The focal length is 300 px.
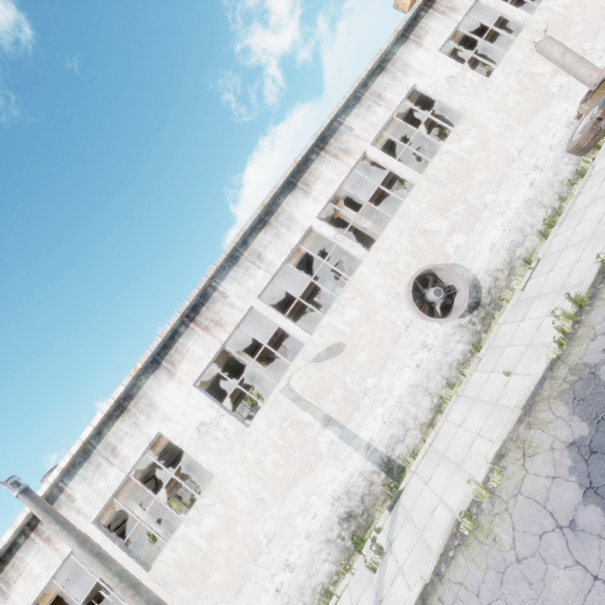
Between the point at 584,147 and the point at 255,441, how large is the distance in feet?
41.6

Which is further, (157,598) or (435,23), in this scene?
(435,23)

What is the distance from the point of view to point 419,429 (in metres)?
10.9

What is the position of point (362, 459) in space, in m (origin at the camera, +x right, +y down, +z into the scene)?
(2.14, 5.62, 10.80)

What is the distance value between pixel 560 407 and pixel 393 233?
26.0 feet

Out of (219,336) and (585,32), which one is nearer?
(219,336)

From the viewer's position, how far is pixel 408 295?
11117 mm

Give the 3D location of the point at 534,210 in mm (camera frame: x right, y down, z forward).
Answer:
(9458, -3756, 12328)

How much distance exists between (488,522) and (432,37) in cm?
1857

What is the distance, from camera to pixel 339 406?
11148mm

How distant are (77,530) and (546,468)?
32.4 feet

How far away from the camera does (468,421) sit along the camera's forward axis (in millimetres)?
9125

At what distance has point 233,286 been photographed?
12.0 m

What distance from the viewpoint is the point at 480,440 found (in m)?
8.12

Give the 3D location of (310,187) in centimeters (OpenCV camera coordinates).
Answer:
(34, -483, 1273)

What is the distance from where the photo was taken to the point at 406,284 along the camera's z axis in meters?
11.9

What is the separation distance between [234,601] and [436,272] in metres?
13.6

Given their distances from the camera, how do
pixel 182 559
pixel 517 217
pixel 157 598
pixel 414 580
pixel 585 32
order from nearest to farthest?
pixel 157 598 < pixel 414 580 < pixel 182 559 < pixel 517 217 < pixel 585 32

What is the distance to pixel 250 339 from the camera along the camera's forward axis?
86.1 ft

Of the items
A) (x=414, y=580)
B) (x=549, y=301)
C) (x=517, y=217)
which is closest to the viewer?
(x=414, y=580)

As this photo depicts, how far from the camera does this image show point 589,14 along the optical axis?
45.8 feet

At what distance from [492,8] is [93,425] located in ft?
81.7

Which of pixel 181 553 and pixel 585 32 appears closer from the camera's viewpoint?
pixel 181 553
